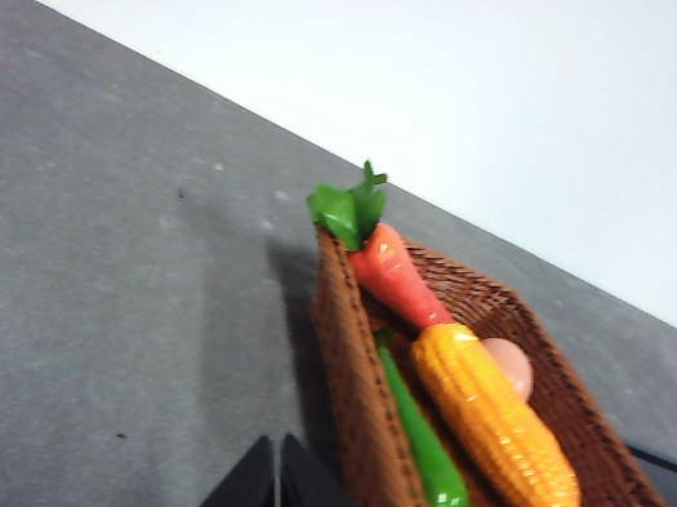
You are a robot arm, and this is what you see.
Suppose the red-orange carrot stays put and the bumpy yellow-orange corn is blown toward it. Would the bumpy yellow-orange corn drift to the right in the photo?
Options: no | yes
no
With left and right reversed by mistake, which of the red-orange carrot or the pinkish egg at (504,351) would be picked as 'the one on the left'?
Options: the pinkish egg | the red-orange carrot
the pinkish egg
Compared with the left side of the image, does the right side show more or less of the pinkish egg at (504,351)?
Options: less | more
more
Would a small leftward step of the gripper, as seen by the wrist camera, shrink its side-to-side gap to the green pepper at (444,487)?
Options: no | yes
no
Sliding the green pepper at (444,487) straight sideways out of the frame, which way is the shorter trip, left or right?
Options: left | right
right
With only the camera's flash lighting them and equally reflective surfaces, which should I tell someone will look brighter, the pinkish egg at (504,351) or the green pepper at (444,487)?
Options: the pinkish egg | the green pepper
the green pepper
